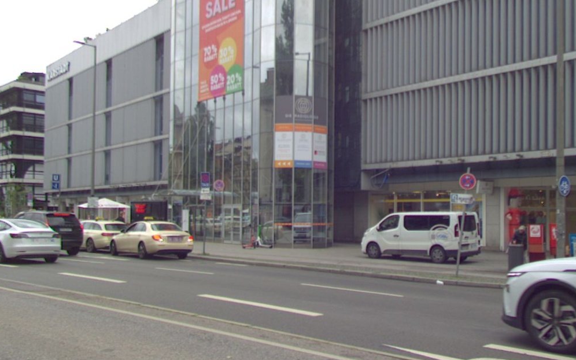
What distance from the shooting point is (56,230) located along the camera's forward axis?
18219 mm

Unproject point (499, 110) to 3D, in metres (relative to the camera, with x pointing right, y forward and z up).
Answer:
(10.06, 27.30, 3.20)

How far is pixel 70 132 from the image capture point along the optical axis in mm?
71818

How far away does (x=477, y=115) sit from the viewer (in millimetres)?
27933

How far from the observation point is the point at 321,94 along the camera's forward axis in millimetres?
36063

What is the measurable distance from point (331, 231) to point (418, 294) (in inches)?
787

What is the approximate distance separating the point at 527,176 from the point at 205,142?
2115cm

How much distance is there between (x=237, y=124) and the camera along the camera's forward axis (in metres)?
33.5

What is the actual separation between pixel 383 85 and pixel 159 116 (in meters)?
27.8

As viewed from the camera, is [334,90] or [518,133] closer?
[518,133]

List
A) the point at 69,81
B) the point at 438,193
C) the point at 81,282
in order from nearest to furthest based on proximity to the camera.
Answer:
the point at 81,282 < the point at 438,193 < the point at 69,81

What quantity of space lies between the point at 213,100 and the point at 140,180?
72.2 ft

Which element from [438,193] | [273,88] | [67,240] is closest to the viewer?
[67,240]

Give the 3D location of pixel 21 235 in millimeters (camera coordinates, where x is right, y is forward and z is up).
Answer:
(-8074, 17608, -1646)

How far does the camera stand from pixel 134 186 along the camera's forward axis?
55.6 metres

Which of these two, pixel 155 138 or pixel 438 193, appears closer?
pixel 438 193

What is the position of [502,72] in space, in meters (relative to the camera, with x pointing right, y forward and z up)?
(9.91, 26.60, 4.82)

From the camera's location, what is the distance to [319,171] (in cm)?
3124

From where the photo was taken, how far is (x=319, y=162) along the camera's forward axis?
102 feet

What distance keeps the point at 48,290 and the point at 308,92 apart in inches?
874

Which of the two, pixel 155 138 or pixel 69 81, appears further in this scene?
pixel 69 81

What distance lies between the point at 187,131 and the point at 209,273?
2382 cm

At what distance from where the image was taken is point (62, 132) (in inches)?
2820
